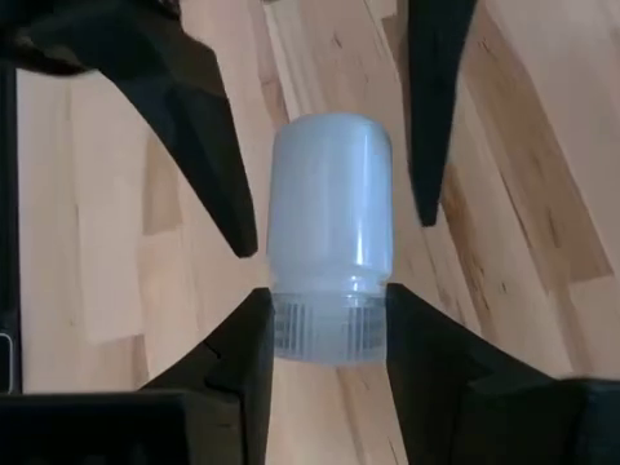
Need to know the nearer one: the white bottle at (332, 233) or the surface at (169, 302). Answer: The white bottle at (332, 233) is in front.
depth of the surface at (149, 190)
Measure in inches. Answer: I'd estimate 12.0 inches.
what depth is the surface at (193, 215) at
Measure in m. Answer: Roughly 0.296 meters from the viewpoint.
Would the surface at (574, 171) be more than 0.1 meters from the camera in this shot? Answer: yes
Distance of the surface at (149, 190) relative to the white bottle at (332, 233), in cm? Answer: Just about 24.0 centimeters.
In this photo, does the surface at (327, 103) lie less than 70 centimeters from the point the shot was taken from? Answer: yes
